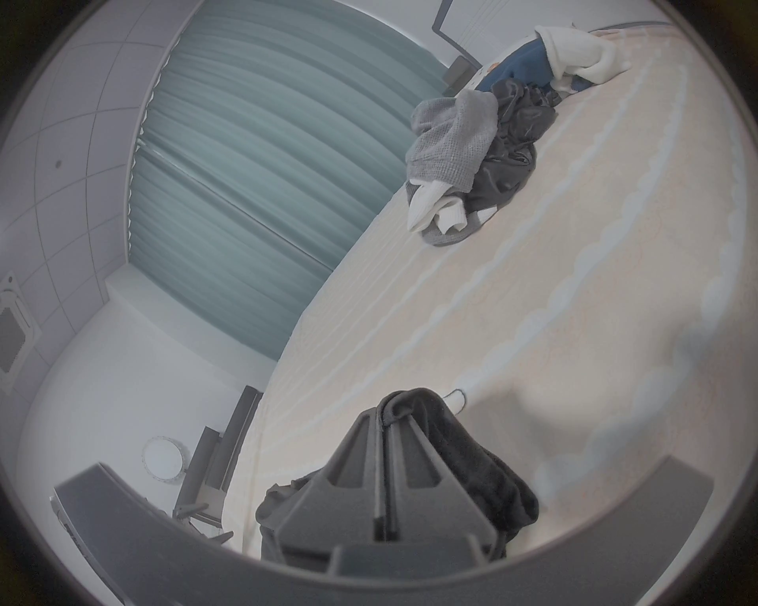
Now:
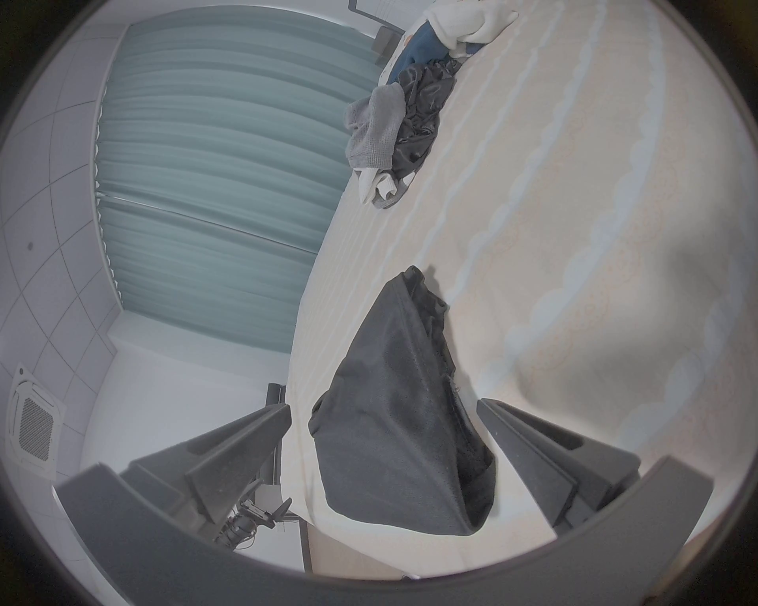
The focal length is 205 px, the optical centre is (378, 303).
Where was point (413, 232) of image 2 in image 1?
[493, 301]
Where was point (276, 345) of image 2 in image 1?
[266, 350]
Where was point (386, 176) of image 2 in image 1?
[456, 202]
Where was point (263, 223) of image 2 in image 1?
[286, 224]
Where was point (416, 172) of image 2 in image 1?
[499, 208]
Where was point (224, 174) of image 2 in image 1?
[263, 162]
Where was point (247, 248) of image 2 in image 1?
[264, 244]
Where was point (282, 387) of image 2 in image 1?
[258, 394]
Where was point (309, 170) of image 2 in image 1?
[348, 183]
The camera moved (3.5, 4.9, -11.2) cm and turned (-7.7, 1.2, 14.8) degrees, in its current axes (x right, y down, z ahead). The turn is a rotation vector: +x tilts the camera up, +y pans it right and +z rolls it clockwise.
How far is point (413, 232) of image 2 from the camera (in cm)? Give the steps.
Match in image 1: (493, 301)
Lens distortion: too large to triangulate
Depth ≈ 25.9 cm
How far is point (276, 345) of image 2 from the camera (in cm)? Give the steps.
Match in image 1: (266, 350)
Lens distortion: too large to triangulate
Depth ≈ 249.4 cm
